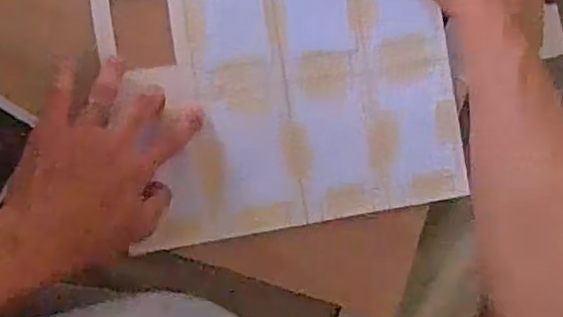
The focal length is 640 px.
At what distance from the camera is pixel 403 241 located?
0.522 m

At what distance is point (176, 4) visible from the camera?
0.484 metres

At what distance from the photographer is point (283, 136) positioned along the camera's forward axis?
0.503 metres

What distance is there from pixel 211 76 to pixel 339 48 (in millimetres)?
104

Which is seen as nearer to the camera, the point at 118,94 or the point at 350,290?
the point at 118,94

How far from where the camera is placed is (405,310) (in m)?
0.526

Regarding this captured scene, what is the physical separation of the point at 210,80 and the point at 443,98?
187 mm

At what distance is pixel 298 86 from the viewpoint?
1.654ft

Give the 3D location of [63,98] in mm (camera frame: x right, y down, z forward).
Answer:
(-143, -39, 417)

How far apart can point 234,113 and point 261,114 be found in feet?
0.070

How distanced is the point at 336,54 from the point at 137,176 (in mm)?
189

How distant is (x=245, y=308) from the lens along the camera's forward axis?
505mm

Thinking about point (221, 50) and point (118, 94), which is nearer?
point (118, 94)

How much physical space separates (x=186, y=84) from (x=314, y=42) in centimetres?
10.6

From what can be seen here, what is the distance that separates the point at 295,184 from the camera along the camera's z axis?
0.504 metres

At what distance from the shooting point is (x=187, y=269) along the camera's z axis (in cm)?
49.5

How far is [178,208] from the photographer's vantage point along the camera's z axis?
0.492m

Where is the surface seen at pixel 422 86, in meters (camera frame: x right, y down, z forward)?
(0.114, -0.058, 0.515)

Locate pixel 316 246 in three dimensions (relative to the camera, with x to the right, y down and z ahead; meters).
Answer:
(0.028, 0.069, 0.511)

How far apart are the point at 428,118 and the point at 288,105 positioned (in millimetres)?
115
